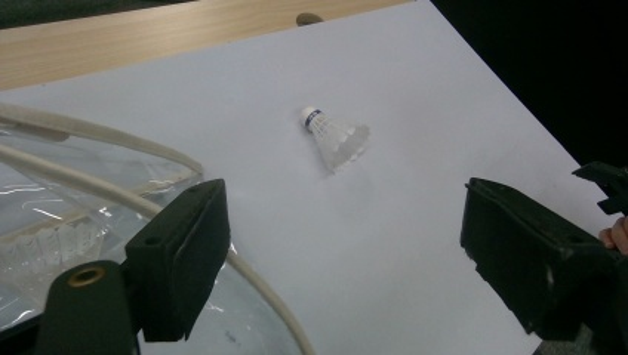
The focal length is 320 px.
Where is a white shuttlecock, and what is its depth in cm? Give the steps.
Pixel: (341, 136)
Endpoints: (323, 159), (336, 120)
Apparent size = √((336 − 323)² + (159 − 120)²) = 41 px
Real size ≈ 4.5 cm
Distance from the camera = focal length × real size / apparent size = 320 × 4.5 / 41 = 35.1 cm
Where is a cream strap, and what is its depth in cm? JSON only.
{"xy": [27, 117], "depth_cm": 15.7}
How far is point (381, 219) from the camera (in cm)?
36.5
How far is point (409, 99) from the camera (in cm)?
46.2
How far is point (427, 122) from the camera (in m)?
0.45
